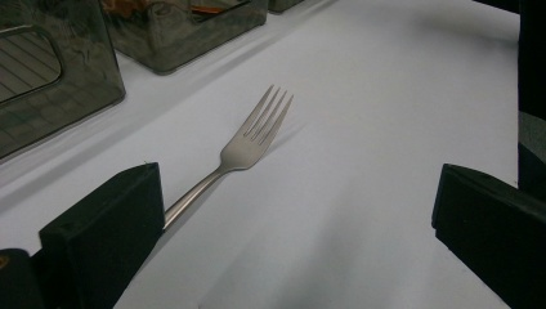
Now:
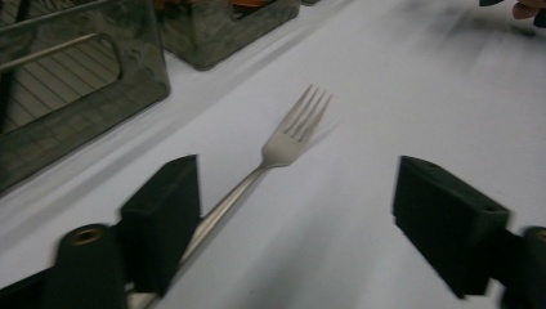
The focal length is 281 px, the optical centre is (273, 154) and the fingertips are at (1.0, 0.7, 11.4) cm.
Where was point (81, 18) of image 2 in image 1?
[12, 10]
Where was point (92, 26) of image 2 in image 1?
[25, 19]
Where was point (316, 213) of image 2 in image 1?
[275, 217]
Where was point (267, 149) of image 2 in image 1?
[225, 153]
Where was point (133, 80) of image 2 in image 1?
[80, 81]
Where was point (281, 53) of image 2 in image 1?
[246, 58]
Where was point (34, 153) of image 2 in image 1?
out of view
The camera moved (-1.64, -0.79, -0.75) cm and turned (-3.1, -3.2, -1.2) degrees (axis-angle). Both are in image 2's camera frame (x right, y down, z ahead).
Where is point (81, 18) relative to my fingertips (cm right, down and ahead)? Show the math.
Same point in image 1: (12, 10)
Lens distortion: small
Without the rotation = (12, 10) rotated by (3.1, 3.2, 1.2) degrees = (36, -7)
Shift in x = 36 − 81 = -45 px
Pixels from centre = 36 − 273 = -237 px
Depth = (focal length × move right − pixels from centre × move ahead) ÷ shift = (281 × (-1.64) − (-237) × (-0.75)) ÷ (-45) = (-460.84 − 177.75) ÷ (-45) = -638.59 ÷ (-45) = 14.2 cm
Right of the camera ≈ -9.8 cm
Down from the camera ≈ -7.0 cm
From the fingertips = (right, down, depth) − fingertips = (-9.8, -7.0, 14.2) − (1.0, 0.7, 11.4) = (-10.8, -7.7, 2.8) cm
Would closing now pinch that exact spot? no
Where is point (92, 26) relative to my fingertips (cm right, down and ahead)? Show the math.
Same point in image 1: (25, 19)
Lens distortion: small
Without the rotation = (25, 19) rotated by (3.1, 3.2, 1.2) degrees = (48, 2)
Shift in x = 48 − 92 = -44 px
Pixels from centre = 48 − 273 = -225 px
Depth = (focal length × move right − pixels from centre × move ahead) ÷ shift = (281 × (-1.64) − (-225) × (-0.75)) ÷ (-44) = (-460.84 − 168.75) ÷ (-44) = -629.59 ÷ (-44) = 14.3 cm
Right of the camera ≈ -9.4 cm
Down from the camera ≈ -6.6 cm
From the fingertips = (right, down, depth) − fingertips = (-9.4, -6.6, 14.3) − (1.0, 0.7, 11.4) = (-10.4, -7.3, 2.9) cm
Would closing now pinch that exact spot? no
